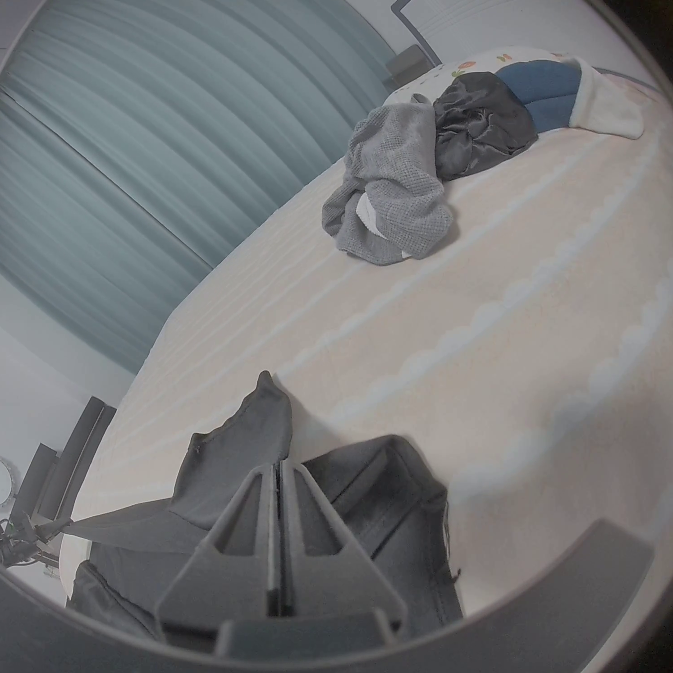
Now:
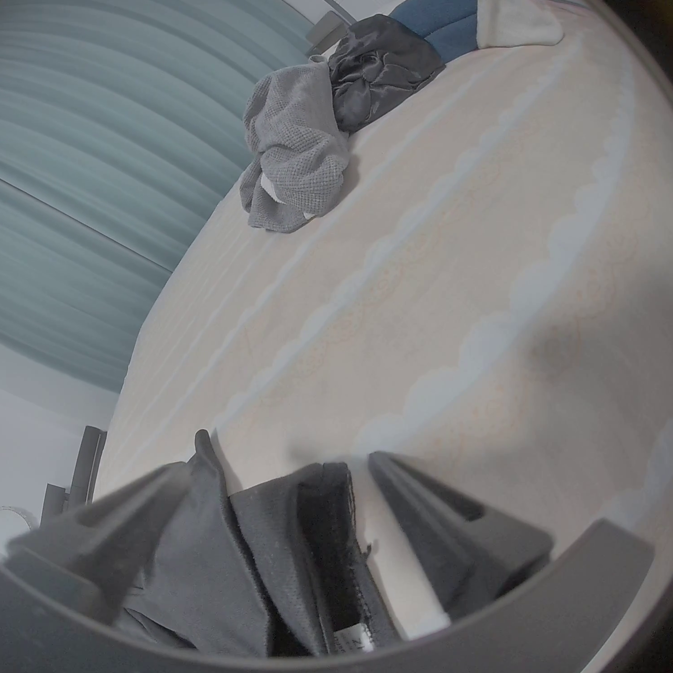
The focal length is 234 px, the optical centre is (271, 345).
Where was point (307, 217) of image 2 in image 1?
[403, 255]
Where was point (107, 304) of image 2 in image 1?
[142, 284]
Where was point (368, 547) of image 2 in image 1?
[458, 571]
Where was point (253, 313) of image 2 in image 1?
[338, 337]
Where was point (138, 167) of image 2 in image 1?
[201, 159]
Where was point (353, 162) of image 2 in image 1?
[454, 215]
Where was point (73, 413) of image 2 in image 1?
[82, 381]
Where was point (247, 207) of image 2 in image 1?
[329, 227]
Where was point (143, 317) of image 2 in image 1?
[173, 304]
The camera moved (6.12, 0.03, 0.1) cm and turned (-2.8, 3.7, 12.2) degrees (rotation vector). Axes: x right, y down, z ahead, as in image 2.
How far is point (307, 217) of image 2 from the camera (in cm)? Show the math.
Match in image 1: (403, 255)
Lens distortion: too large to triangulate
Estimated depth ≈ 20.6 cm
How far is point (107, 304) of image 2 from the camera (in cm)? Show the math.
Match in image 1: (142, 284)
Lens distortion: too large to triangulate
Estimated depth ≈ 157.1 cm
